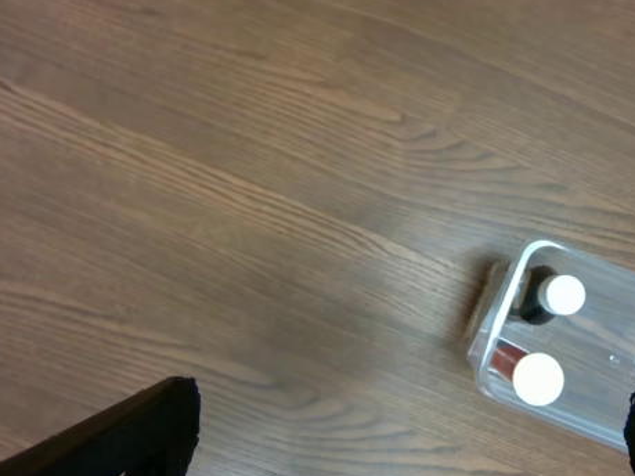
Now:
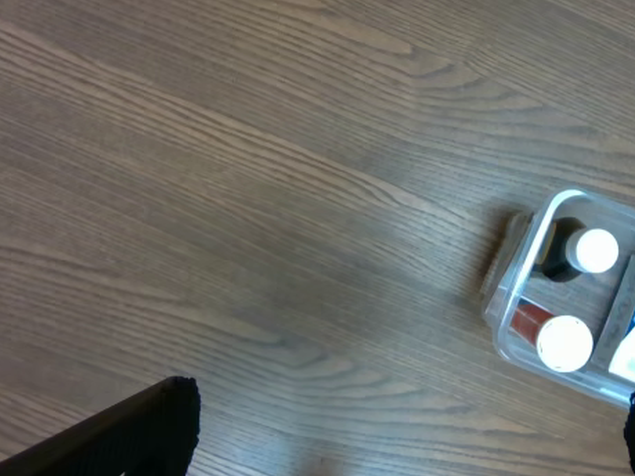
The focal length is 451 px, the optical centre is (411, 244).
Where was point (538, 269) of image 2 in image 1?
[517, 313]
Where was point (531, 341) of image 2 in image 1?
[510, 378]
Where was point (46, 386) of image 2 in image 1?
[48, 430]
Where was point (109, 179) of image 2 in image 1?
[123, 231]
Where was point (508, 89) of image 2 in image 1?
[486, 151]
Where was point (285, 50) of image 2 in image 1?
[287, 117]
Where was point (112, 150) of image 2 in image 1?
[127, 205]
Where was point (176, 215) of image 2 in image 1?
[183, 264]
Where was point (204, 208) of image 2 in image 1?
[209, 258]
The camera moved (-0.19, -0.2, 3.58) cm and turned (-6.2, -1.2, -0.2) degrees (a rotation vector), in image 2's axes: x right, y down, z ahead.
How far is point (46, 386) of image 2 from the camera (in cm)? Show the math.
In image 1: (48, 430)
Lens distortion: small
Corrected for the turn = (48, 430) rotated by (6.2, 1.2, 0.2) degrees = (76, 372)
Parallax in x = 76 - 46 = 30 px
Pixels from centre = 76 - 411 = -335 px
Depth = (focal length * move right - pixels from centre * move ahead) / parallax = (451 * (-0.19) - (-335) * 3.58) / 30 = (-85.69 - (-1199.3)) / 30 = 1113.61 / 30 = 37.1 cm
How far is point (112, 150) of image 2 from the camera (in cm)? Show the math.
In image 1: (127, 205)
Lens distortion: small
Corrected for the turn = (127, 205) rotated by (6.2, 1.2, 0.2) degrees = (136, 155)
Parallax in x = 136 - 112 = 24 px
Pixels from centre = 136 - 411 = -275 px
Depth = (focal length * move right - pixels from centre * move ahead) / parallax = (451 * (-0.19) - (-275) * 3.58) / 24 = (-85.69 - (-984.5)) / 24 = 898.81 / 24 = 37.5 cm
